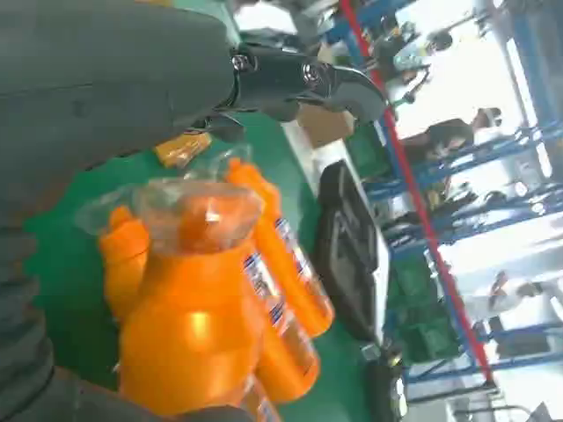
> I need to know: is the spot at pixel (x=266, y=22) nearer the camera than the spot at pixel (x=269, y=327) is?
no
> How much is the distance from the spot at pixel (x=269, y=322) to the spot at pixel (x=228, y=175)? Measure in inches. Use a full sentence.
The estimated distance from the spot at pixel (x=228, y=175) to the spot at pixel (x=269, y=322) is 8.4 inches.
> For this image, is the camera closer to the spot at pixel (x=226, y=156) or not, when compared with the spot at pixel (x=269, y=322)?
no
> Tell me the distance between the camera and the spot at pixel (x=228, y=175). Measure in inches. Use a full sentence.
The range from the camera to the spot at pixel (x=228, y=175) is 20.9 inches.
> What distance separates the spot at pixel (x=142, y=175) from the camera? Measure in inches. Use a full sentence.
In camera coordinates, the spot at pixel (x=142, y=175) has a depth of 16.6 inches.
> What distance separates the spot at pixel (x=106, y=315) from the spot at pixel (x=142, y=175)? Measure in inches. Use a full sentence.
The Euclidean distance from the spot at pixel (x=106, y=315) to the spot at pixel (x=142, y=175) measures 6.3 inches.
